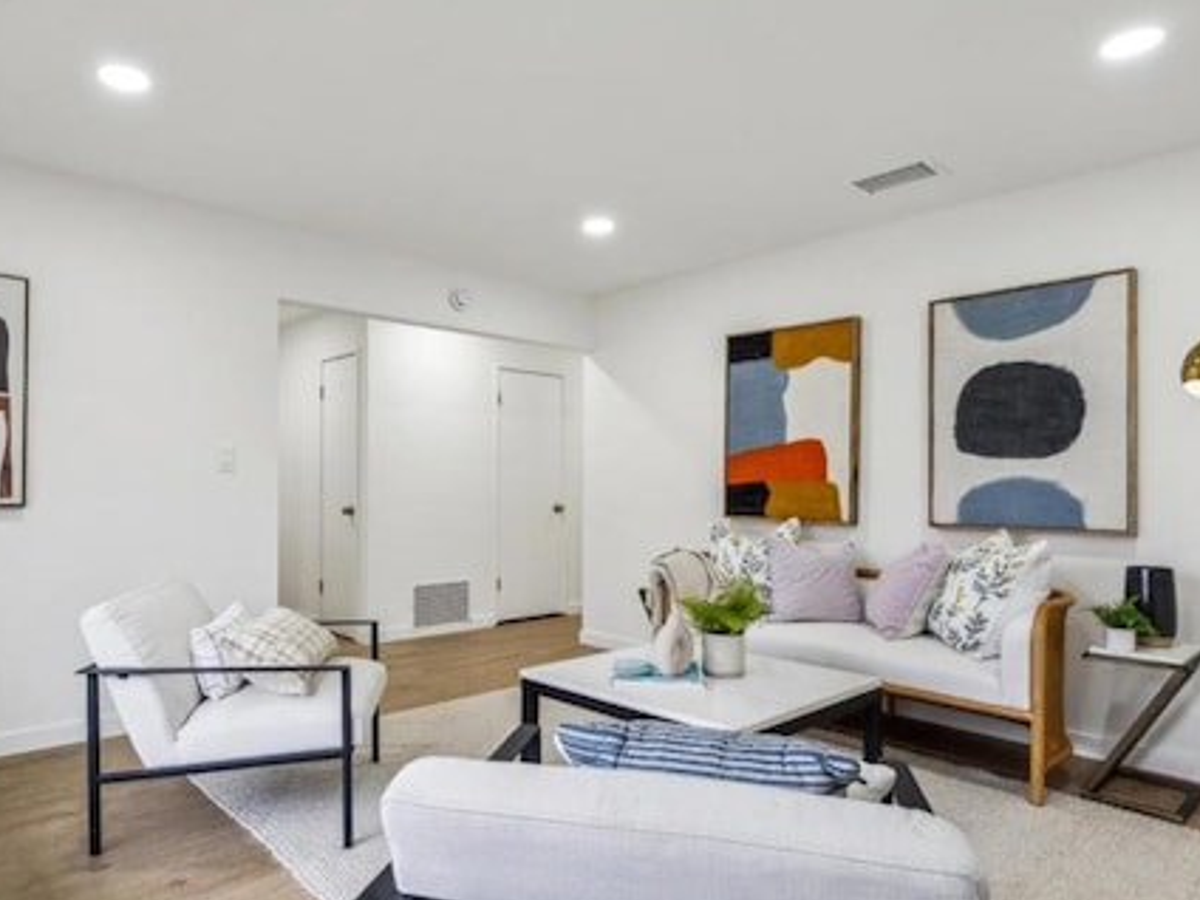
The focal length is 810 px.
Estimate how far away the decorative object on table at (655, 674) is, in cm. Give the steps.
Edge pixels: (613, 669), (702, 674)
Real size ≈ 31.9 cm
Size in pixels = √((702 − 613)² + (674 − 669)²) = 89 px
Distance = focal length × real size ÷ size in pixels = 810 × 31.9 ÷ 89 = 290.3 cm
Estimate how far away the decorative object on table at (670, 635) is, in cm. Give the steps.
Edge pixels: (677, 603), (671, 676)
Real size ≈ 26.0 cm
Size in pixels = √((677 − 671)² + (676 − 603)²) = 73 px
Distance = focal length × real size ÷ size in pixels = 810 × 26.0 ÷ 73 = 288.5 cm
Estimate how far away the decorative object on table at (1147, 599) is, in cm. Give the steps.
Edge pixels: (1154, 565), (1155, 644)
Real size ≈ 29.5 cm
Size in pixels = √((1155 − 1154)² + (644 − 565)²) = 79 px
Distance = focal length × real size ÷ size in pixels = 810 × 29.5 ÷ 79 = 302.5 cm
